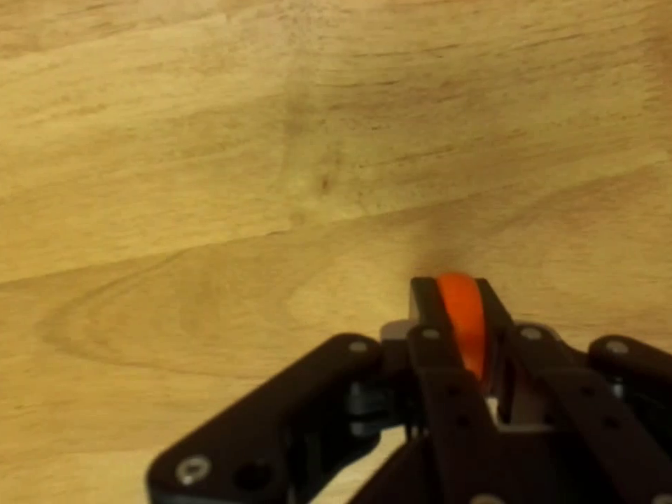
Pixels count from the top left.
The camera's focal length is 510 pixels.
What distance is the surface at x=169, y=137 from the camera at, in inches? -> 7.2 in.
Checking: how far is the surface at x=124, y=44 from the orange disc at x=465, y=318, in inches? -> Straight line: 5.7 in.
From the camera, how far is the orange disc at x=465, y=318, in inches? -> 5.7 in or so.
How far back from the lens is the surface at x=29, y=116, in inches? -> Around 7.3 in.
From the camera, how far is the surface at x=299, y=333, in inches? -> Estimated at 7.6 in.
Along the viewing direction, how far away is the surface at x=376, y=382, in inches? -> 4.7 in from the camera.
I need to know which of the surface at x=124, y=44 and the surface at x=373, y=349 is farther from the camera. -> Looks like the surface at x=124, y=44.
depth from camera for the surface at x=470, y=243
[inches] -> That's 7.2 in.
